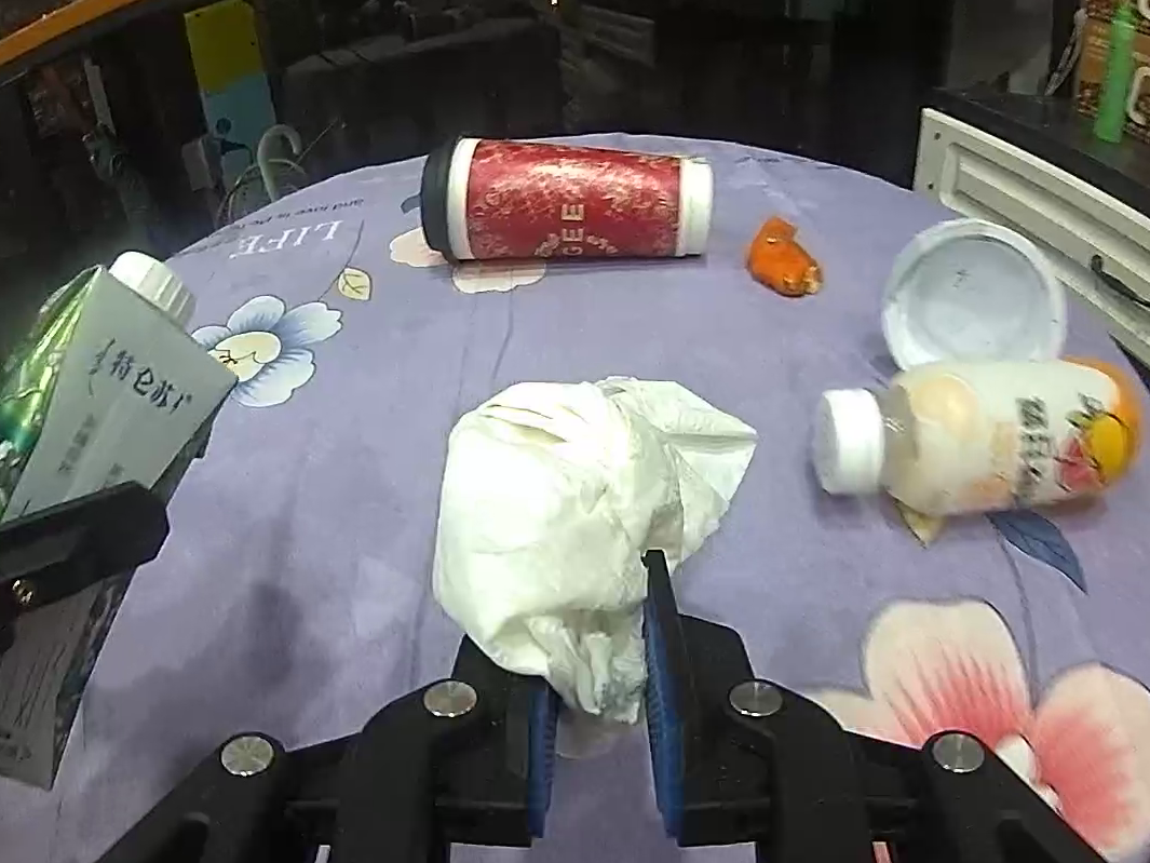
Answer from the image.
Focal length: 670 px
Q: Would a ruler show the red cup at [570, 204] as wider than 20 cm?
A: Nope
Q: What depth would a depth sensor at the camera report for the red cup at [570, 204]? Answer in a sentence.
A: The red cup at [570, 204] has a depth from the camera of 39.3 cm.
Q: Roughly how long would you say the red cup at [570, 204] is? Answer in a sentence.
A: The overall length of the red cup at [570, 204] works out to 18.2 cm.
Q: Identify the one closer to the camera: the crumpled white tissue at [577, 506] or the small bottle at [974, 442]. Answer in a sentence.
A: Looking at the crumpled white tissue at [577, 506] and the small bottle at [974, 442], the camera sits closer to the crumpled white tissue.
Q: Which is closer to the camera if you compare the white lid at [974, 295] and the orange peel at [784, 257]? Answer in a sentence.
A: From the camera's viewpoint, the closer of the white lid at [974, 295] and the orange peel at [784, 257] is the white lid.
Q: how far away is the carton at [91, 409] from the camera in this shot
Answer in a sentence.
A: The carton at [91, 409] lies at roughly 10.9 cm from the camera.
